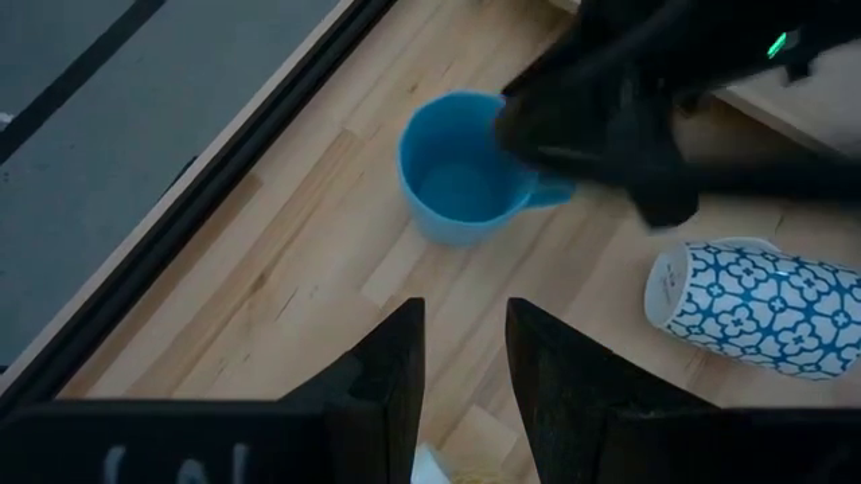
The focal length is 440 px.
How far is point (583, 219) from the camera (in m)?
0.359
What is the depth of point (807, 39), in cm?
17.2
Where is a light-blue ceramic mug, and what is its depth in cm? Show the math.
Pixel: (763, 304)
Endpoints: (740, 360), (775, 248)
Size in pixels = sqrt((775 - 740)**2 + (360 - 248)**2) = 117 px
Physical size ~ 7.9 cm
Depth = focal length * physical size / size in pixels = 440 * 7.9 / 117 = 29.7 cm
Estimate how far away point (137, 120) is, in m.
1.253
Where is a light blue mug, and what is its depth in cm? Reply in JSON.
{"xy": [467, 183], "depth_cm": 35.3}
